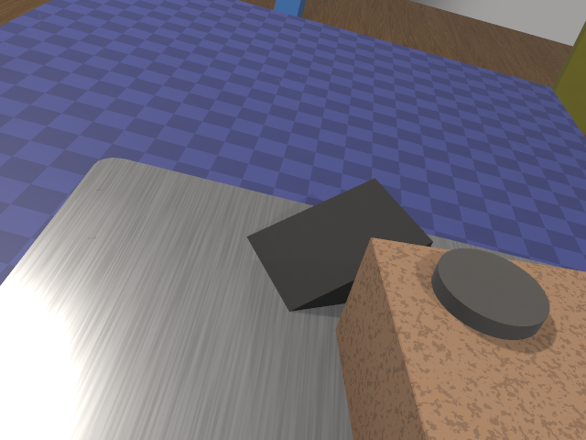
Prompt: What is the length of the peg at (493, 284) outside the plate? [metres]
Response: 0.007 m

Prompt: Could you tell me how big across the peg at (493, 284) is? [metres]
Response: 0.045 m

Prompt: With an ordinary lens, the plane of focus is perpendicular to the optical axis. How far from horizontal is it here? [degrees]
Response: 57°

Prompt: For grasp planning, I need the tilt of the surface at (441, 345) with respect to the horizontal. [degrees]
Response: 0°

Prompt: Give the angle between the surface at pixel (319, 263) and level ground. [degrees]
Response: 27°

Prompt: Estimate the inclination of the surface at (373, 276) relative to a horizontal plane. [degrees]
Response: 90°

